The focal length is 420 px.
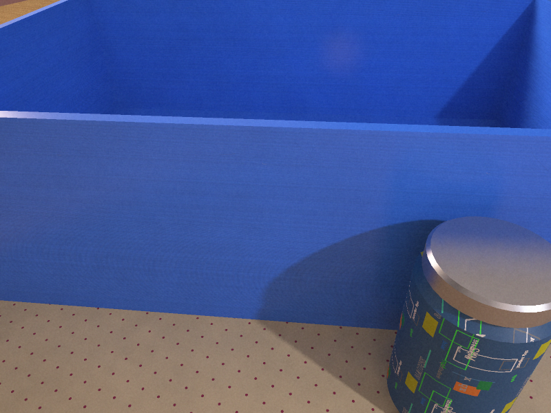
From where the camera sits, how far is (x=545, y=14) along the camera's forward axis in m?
0.504

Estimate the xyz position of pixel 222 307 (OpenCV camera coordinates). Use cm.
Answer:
(-4.2, 8.0, 33.6)

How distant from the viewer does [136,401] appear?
0.942 ft

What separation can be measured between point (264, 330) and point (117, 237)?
132 mm

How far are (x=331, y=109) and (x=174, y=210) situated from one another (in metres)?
0.418

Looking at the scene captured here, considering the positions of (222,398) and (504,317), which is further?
(222,398)

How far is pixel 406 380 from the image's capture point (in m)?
0.255

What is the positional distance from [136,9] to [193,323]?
0.458m

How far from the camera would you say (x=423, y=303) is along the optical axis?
0.219 m

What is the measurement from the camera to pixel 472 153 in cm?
23.6

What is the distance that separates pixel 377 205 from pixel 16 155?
0.229 meters

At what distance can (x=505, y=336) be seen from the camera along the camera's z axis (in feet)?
0.645

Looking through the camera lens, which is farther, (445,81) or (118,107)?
(118,107)

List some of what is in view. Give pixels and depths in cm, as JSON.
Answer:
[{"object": "jar", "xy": [472, 319], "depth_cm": 20.1}]

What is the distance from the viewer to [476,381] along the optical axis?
0.217 meters

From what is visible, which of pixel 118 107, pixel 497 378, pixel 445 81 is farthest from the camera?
pixel 118 107

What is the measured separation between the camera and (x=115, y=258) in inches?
12.41

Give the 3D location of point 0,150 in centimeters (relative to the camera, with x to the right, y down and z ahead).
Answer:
(-17.3, -3.5, 26.7)
